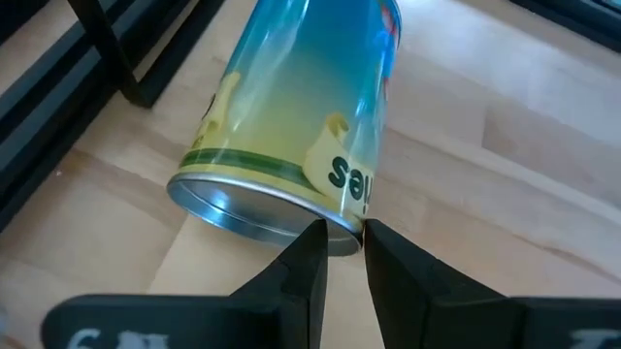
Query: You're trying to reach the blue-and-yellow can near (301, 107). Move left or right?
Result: left
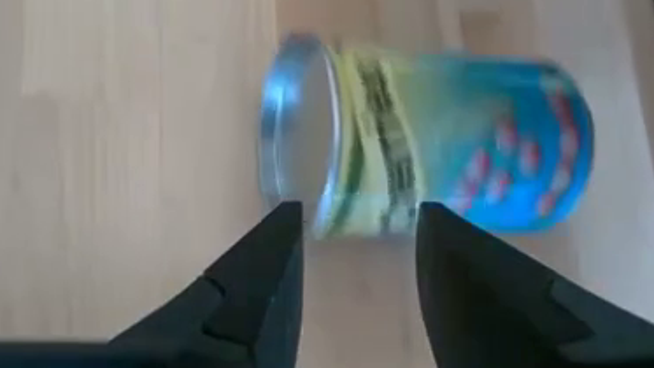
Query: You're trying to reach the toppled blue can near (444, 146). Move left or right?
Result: right
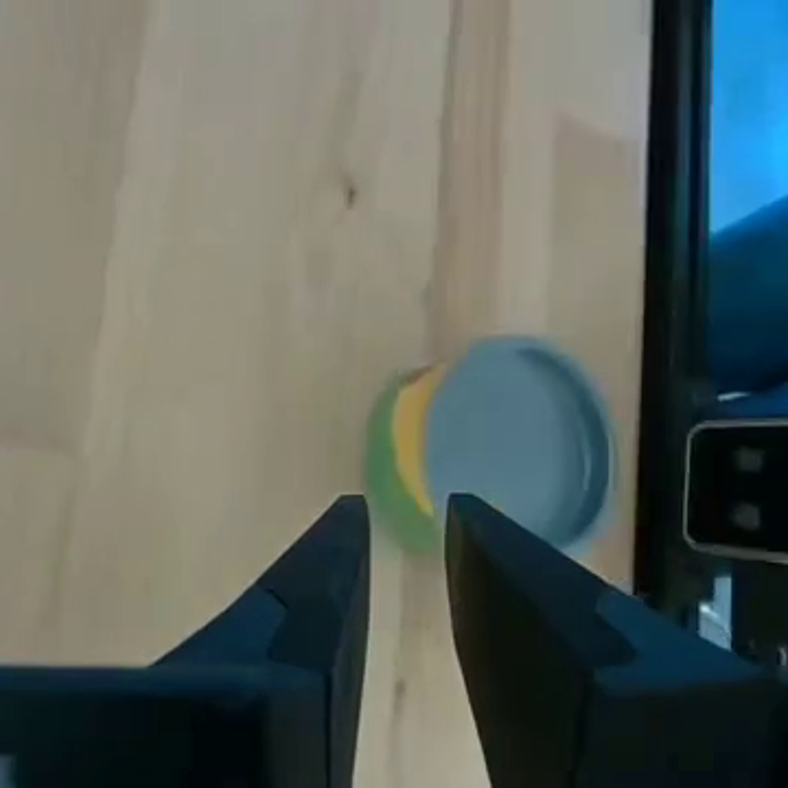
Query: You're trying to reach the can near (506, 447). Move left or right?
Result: right
